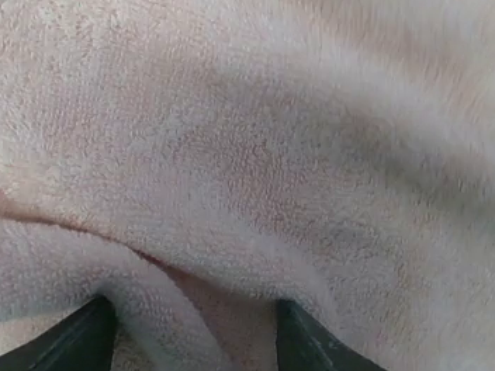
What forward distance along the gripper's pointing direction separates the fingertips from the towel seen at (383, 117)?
The towel seen at (383, 117) is 3.6 centimeters ahead.
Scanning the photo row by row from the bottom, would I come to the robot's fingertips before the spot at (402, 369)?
No.
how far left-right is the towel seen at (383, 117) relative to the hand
Around 4.9 centimeters right.
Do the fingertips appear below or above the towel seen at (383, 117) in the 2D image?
The fingertips appear below the towel seen at (383, 117) in the 2D image.
